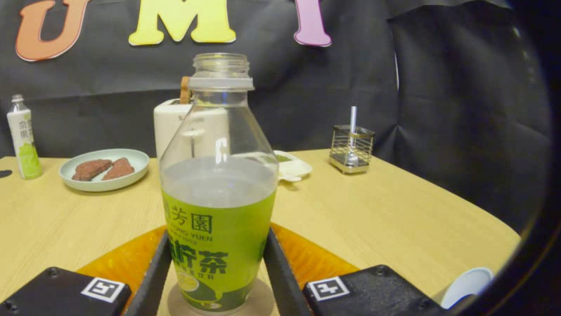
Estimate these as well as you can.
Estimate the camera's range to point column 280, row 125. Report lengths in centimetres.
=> 71.3
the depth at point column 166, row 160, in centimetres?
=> 9.6
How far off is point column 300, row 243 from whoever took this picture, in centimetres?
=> 12.1
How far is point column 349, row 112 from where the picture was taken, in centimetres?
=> 80.9
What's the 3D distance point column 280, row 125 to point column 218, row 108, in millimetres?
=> 624
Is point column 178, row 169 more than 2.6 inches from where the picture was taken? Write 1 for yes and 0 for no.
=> 1
